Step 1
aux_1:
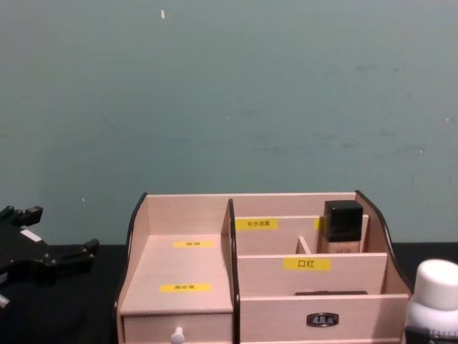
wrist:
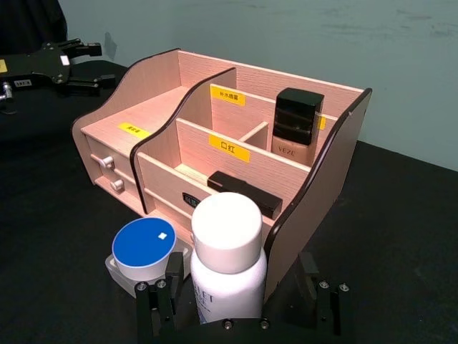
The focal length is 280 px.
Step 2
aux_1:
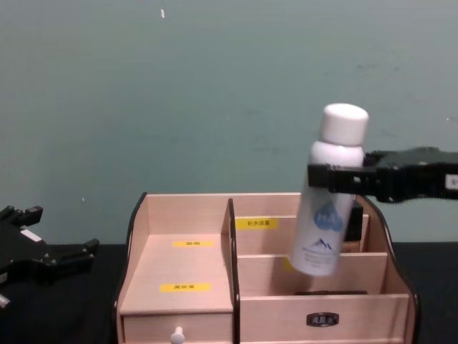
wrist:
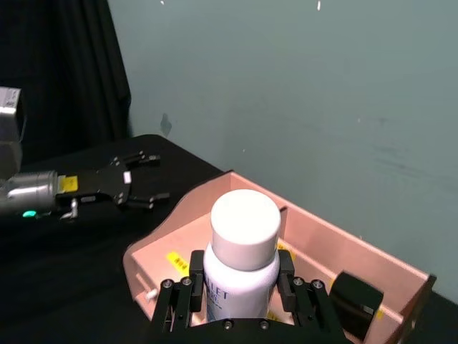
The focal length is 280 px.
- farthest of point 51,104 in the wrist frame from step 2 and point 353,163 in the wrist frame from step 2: point 51,104 in the wrist frame from step 2
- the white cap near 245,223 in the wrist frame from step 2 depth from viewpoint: 0.128 m
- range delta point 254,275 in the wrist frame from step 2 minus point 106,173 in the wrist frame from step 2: -0.278 m
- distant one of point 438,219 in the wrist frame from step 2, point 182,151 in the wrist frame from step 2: point 182,151 in the wrist frame from step 2
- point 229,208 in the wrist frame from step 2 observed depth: 0.135 m
